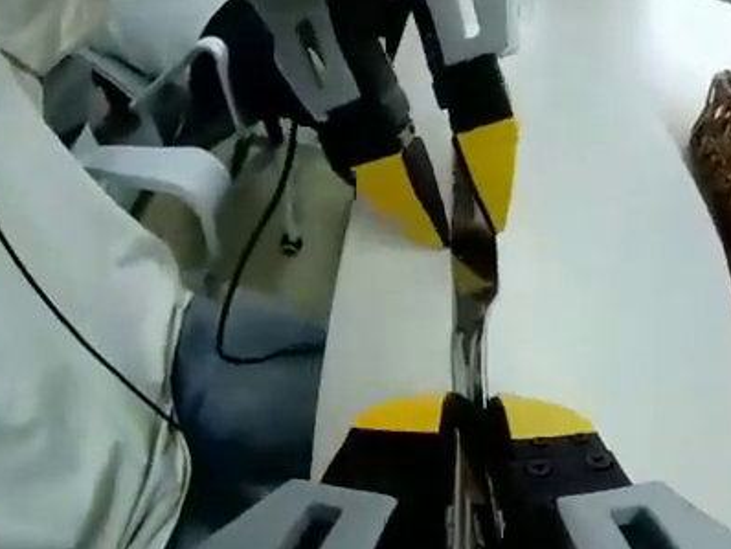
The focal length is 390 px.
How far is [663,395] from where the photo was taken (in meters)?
0.110

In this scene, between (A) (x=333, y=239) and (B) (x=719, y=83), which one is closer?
(B) (x=719, y=83)

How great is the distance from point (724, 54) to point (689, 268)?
0.340 metres

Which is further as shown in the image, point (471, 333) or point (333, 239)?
point (333, 239)

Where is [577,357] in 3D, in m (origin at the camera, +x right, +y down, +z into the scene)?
(0.077, 0.033, 0.127)

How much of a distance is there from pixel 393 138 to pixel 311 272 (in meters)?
0.922

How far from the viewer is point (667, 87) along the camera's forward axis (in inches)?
8.02

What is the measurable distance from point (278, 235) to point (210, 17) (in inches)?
24.70

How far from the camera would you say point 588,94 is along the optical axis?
0.677 feet

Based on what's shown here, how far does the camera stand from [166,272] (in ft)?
1.193

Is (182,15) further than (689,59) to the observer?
Yes

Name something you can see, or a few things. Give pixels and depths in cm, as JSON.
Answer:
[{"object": "white desk", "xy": [629, 149], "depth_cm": 17.6}]

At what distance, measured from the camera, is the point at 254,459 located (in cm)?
33.5

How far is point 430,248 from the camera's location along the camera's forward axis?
0.532 feet

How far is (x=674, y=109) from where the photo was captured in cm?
19.0

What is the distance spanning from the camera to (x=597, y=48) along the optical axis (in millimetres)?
239

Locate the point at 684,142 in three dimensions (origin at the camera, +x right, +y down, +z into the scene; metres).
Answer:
(0.195, -0.081, 0.172)

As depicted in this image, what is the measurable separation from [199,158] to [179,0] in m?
0.597
